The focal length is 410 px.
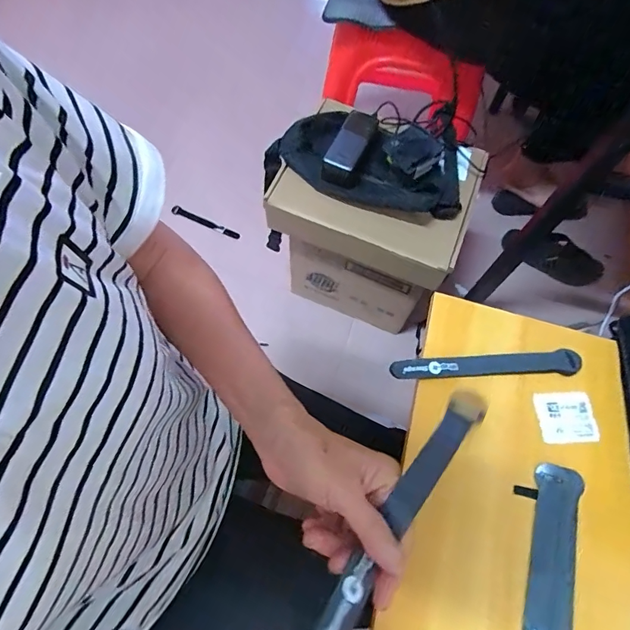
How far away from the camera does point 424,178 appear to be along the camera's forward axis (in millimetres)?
688

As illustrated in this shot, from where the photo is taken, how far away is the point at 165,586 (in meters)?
0.38

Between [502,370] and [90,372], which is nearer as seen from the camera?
[90,372]

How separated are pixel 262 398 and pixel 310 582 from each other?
294mm

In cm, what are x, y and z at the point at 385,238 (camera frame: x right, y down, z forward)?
(11.4, -12.3, 66.3)

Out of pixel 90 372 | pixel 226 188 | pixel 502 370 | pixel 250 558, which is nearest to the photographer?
pixel 90 372

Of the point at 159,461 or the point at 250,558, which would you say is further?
the point at 250,558

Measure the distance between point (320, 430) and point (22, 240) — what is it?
19.3 cm

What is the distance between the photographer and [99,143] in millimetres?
255

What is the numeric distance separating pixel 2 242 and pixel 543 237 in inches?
47.66

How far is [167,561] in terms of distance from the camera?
1.202 ft

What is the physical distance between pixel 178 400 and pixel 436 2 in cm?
69.0

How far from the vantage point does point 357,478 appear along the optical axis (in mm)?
261

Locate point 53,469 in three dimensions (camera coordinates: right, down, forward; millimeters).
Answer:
(-129, 76, 212)

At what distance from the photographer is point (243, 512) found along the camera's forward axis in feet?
1.72

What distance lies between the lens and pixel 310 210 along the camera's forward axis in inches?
26.84

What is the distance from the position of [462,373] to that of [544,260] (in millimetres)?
891

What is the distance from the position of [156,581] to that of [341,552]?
0.21 meters

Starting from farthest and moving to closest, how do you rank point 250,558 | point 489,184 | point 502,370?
1. point 489,184
2. point 250,558
3. point 502,370

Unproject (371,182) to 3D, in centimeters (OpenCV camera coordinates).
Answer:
(9.4, -21.9, 67.5)

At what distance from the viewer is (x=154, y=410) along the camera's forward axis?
281 mm

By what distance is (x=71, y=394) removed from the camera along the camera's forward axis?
219 mm

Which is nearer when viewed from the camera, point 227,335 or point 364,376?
point 227,335
